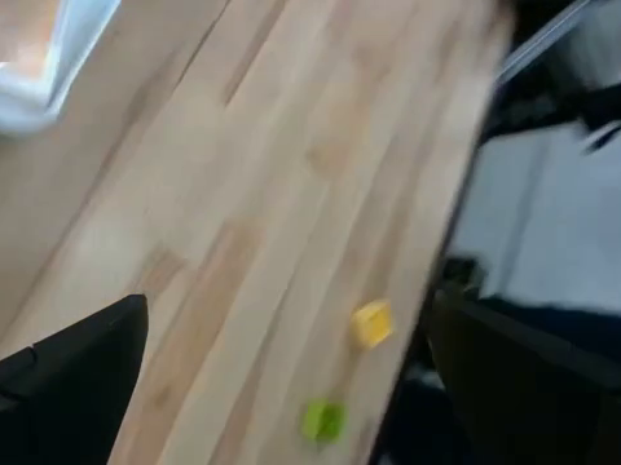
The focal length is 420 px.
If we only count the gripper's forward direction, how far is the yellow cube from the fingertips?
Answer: roughly 10.4 inches
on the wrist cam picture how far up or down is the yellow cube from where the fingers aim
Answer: 6.6 inches down
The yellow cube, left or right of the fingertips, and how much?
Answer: 4.4 inches right
